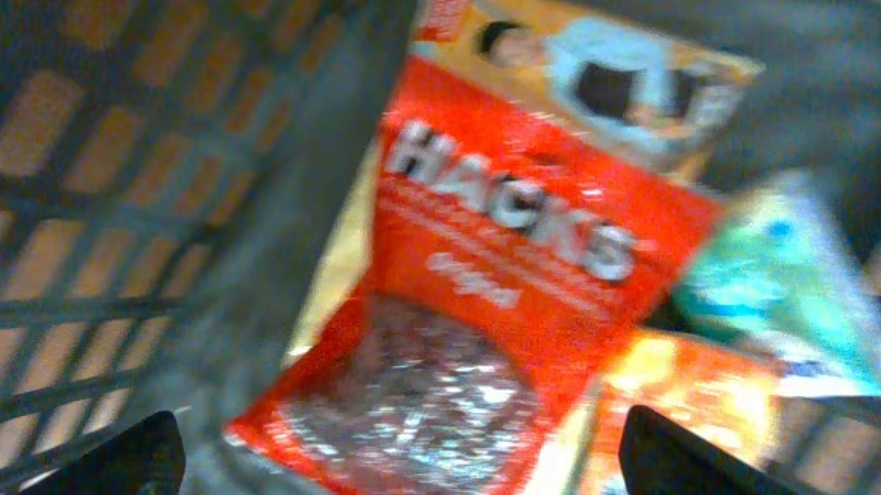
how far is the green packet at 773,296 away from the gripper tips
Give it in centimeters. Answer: 15.2
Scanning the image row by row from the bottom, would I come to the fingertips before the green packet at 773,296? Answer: yes
